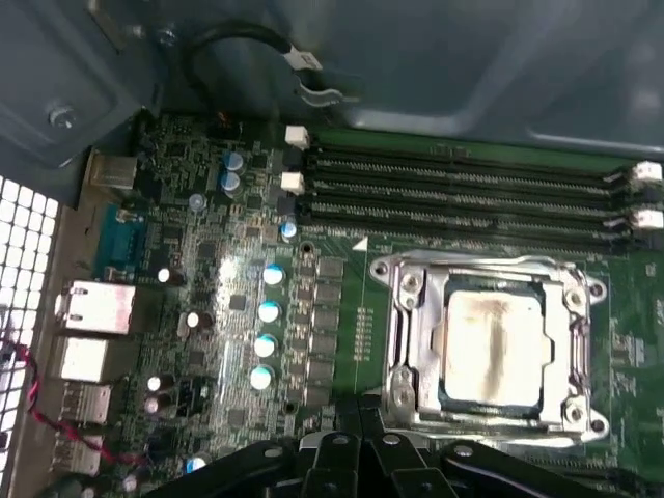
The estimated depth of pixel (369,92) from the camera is 16.5 cm.
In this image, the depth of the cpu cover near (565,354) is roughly 16.6 cm.
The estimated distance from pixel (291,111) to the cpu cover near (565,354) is 15.3 cm.
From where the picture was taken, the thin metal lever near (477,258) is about 17.6 cm away.
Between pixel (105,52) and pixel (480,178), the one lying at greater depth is pixel (480,178).
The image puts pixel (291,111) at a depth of 17.9 cm.
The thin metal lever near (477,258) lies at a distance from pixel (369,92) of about 8.2 cm.
